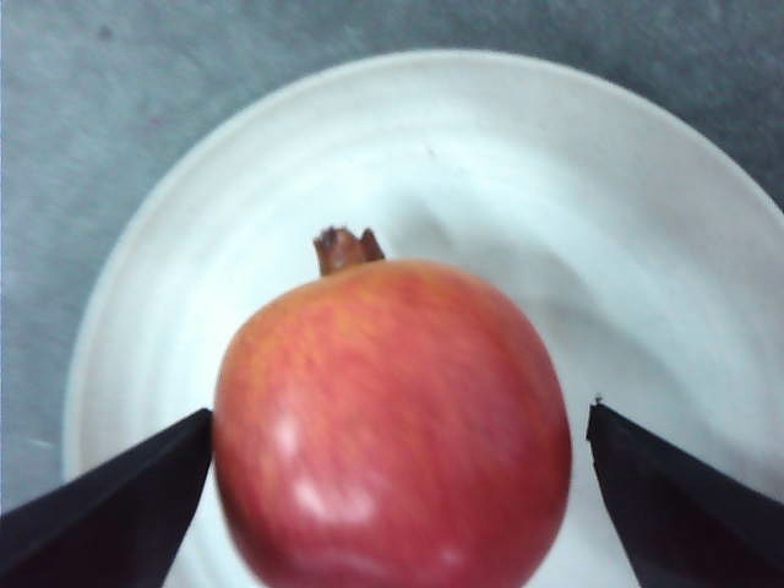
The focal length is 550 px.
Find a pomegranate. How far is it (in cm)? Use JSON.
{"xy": [393, 446], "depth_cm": 8.5}
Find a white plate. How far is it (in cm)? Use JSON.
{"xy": [518, 170], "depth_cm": 15.8}
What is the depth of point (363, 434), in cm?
8.6
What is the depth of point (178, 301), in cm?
17.0
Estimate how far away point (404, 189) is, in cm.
16.7
